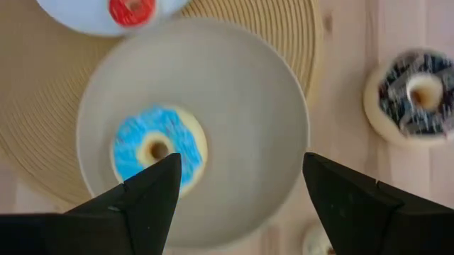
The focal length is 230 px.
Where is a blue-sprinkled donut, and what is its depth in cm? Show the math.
Pixel: (157, 150)
Edges: (115, 136), (206, 159)
Size in the image = √((206 - 115)² + (159 - 136)²) = 94 px
Physical size ≈ 7.8 cm
Distance from the camera = focal length × physical size / size in the image = 230 × 7.8 / 94 = 19.1 cm
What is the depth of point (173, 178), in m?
0.091
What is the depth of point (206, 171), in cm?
21.3
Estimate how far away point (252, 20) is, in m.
0.232
